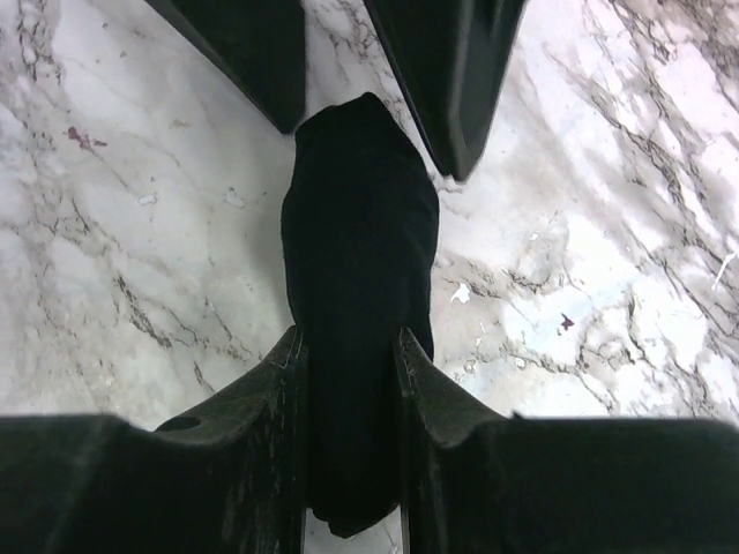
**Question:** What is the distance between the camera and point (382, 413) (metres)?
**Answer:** Approximately 0.115 metres.

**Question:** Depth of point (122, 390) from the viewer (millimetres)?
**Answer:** Approximately 146 millimetres.

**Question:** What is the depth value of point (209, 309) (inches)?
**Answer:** Approximately 6.2 inches.

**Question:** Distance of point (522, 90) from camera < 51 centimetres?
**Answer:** Yes.

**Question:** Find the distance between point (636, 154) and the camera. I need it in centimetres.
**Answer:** Approximately 21.9 centimetres.

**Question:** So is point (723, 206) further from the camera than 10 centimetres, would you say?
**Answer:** Yes.

